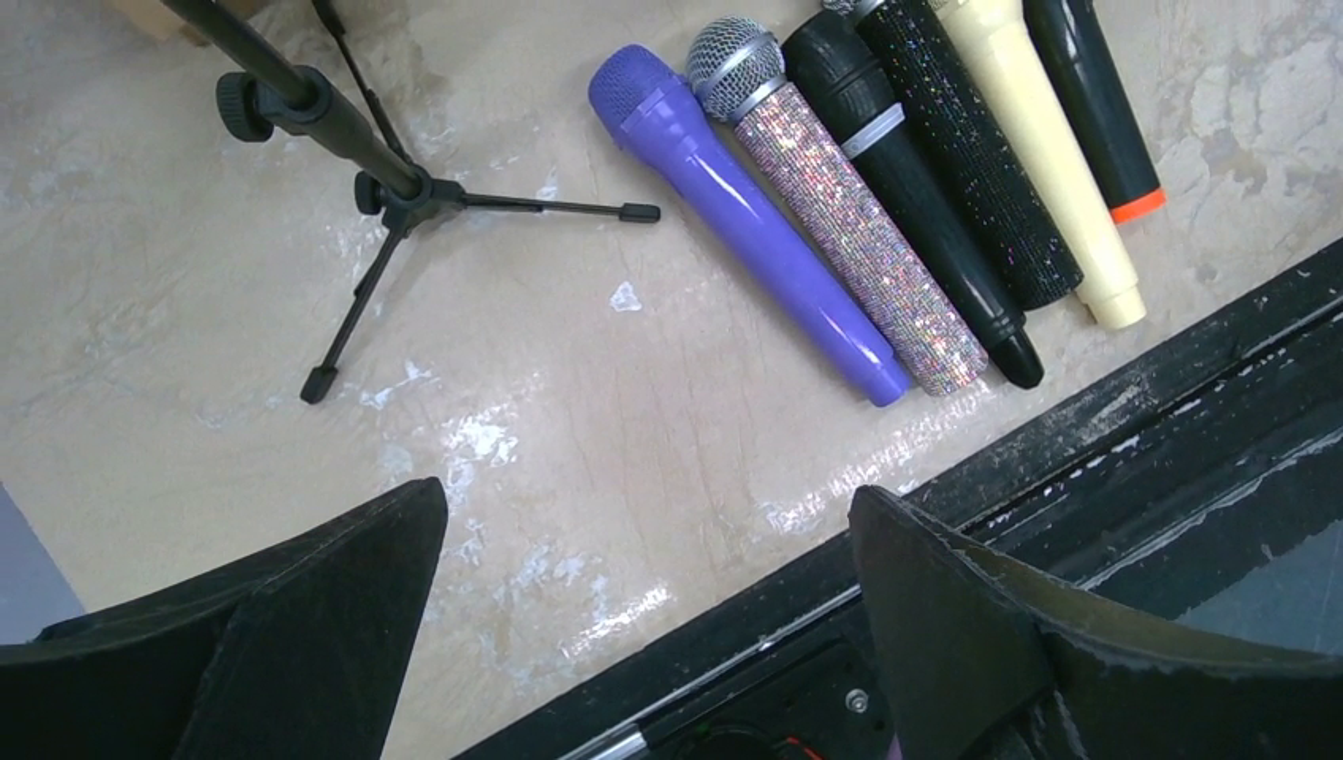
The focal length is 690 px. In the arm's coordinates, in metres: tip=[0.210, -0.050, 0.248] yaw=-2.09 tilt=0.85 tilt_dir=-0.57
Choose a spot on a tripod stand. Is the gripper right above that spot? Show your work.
Tripod stand: pixel (277, 94)
Going straight down, the gripper lands at: (638, 429)
Error right in the image ~ -0.112 m
Error up in the image ~ 0.111 m
Image right, in the arm's axes = (cos(yaw), sin(yaw)) = (cos(-2.09), sin(-2.09)) = (-0.496, -0.868)
Image up, in the arm's axes = (-sin(yaw), cos(yaw)) = (0.868, -0.496)
Move = error right * image right + error up * image up = -0.112 * (-0.496, -0.868) + 0.111 * (0.868, -0.496) = (0.152, 0.042) m
New position = tip + move = (0.210, -0.050) + (0.152, 0.042) = (0.362, -0.008) m
Length of the move = sqrt(0.152**2 + 0.042**2) = 0.158 m
Lined up (within 0.02 m)? 0.158 >= 0.02, so no
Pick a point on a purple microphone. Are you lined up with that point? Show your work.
Purple microphone: pixel (640, 98)
Going straight down, the gripper lands at: (638, 429)
Error right in the image ~ -0.001 m
Error up in the image ~ 0.165 m
Image right, in the arm's axes = (cos(yaw), sin(yaw)) = (cos(-2.09), sin(-2.09)) = (-0.496, -0.868)
Image up, in the arm's axes = (-sin(yaw), cos(yaw)) = (0.868, -0.496)
Move = error right * image right + error up * image up = -0.001 * (-0.496, -0.868) + 0.165 * (0.868, -0.496) = (0.144, -0.081) m
New position = tip + move = (0.210, -0.050) + (0.144, -0.081) = (0.354, -0.131) m
Length of the move = sqrt(0.144**2 + (-0.081)**2) = 0.165 m
Lined up (within 0.02 m)? 0.165 >= 0.02, so no
